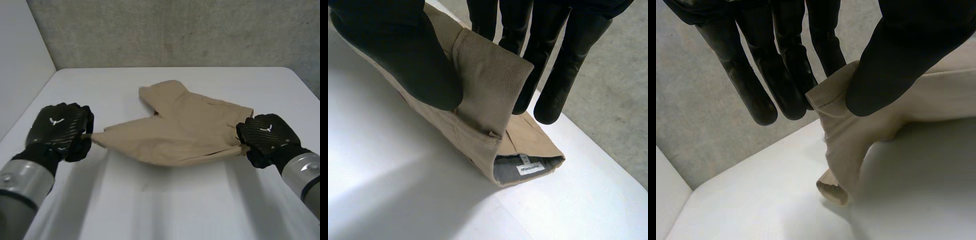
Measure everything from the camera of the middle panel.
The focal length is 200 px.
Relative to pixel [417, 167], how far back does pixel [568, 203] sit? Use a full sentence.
How much farther pixel [568, 203] is than pixel [417, 167] from the camera: 0.108m.
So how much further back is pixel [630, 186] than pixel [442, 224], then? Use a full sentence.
The depth gap between pixel [442, 224] and the farther pixel [630, 186] is 0.366m.
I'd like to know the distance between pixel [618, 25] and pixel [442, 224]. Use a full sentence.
Pixel [618, 25] and pixel [442, 224] are 0.698m apart.
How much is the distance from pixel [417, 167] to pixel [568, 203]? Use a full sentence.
Measured point to point, pixel [417, 167] and pixel [568, 203] are 0.260m apart.
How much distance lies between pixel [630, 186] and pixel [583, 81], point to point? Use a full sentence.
Measured in 3D, the distance from pixel [630, 186] to pixel [583, 81] is 0.347m.
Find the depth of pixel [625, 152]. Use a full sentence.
The camera sees pixel [625, 152] at a depth of 0.644m.
